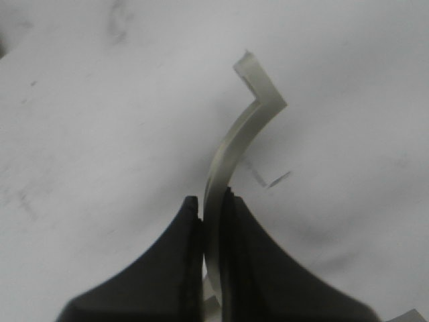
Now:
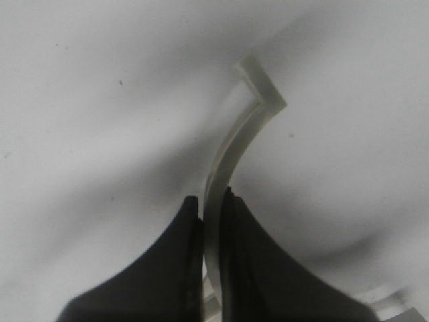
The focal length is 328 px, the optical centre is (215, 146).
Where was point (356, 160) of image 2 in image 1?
[386, 63]
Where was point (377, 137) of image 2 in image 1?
[398, 46]
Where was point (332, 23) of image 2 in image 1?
out of view
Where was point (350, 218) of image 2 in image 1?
[385, 104]
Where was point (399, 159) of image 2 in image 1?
[415, 60]
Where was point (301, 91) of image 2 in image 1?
[344, 18]
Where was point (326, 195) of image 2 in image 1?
[366, 88]
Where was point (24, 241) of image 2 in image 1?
[163, 129]
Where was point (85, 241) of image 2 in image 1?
[203, 128]
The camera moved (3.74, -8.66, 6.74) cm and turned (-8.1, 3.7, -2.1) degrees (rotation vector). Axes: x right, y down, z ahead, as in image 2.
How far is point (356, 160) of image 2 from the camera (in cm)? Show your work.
Match in image 1: (386, 63)
Lens distortion: small
With the camera's turn undone = (386, 63) rotated by (8.1, -3.7, 2.1) degrees = (371, 21)
Parallax in y = 21 - 160 = -139 px
Pixels from centre = 21 - 146 = -125 px
Depth = (focal length * move down - pixels from centre * move ahead) / parallax = (328 * (-8.66) - (-125) * 6.74) / (-139) = (-2840.48 - (-842.5)) / (-139) = -1997.98 / (-139) = 14.4 cm
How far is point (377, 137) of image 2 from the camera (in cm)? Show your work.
Match in image 1: (398, 46)
Lens distortion: small
With the camera's turn undone = (398, 46) rotated by (8.1, -3.7, 2.1) degrees = (384, 4)
Parallax in y = 4 - 137 = -133 px
Pixels from centre = 4 - 146 = -142 px
Depth = (focal length * move down - pixels from centre * move ahead) / parallax = (328 * (-8.66) - (-142) * 6.74) / (-133) = (-2840.48 - (-957.08)) / (-133) = -1883.4 / (-133) = 14.2 cm
